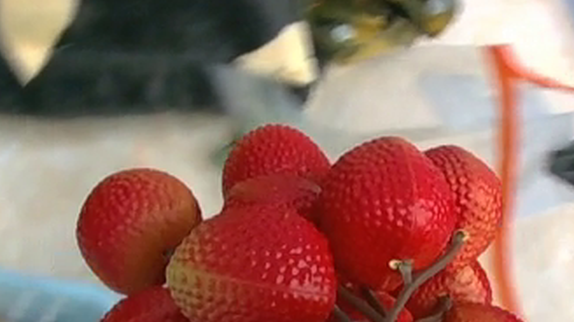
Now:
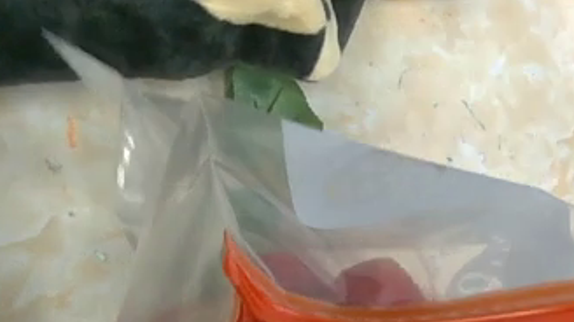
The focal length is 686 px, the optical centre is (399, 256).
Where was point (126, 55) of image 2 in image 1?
[192, 96]
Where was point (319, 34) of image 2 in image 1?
[308, 85]
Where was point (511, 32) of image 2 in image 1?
[427, 89]
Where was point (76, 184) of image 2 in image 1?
hidden
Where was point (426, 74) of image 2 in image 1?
[371, 118]
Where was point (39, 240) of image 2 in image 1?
hidden
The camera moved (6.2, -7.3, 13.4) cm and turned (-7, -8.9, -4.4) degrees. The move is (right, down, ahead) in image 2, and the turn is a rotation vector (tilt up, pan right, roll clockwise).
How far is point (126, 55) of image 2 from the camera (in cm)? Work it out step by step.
In image 1: (192, 96)
Lens distortion: small
With the camera's turn undone = (192, 96) rotated by (7, 8.9, 4.4) degrees = (314, 0)
Shift in x = 314 - 126 = 188 px
Pixels from centre = 314 - 399 = -85 px
Depth = (focal length × move right - pixels from centre × move ahead) / shift = (686 × 6.2 - (-85) × 13.4) / 188 = (4253.2 - (-1139)) / 188 = 5392.2 / 188 = 28.7 cm
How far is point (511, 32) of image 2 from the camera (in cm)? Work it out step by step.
In image 1: (427, 89)
Lens distortion: small
With the camera's turn undone = (427, 89) rotated by (7, 8.9, 4.4) degrees = (556, 0)
Shift in x = 556 - 511 = 45 px
Pixels from centre = 556 - 399 = 157 px
Depth = (focal length × move right - pixels from centre × move ahead) / shift = (686 × 6.2 - 157 × 13.4) / 45 = (4253.2 - 2103.8) / 45 = 2149.4 / 45 = 47.8 cm
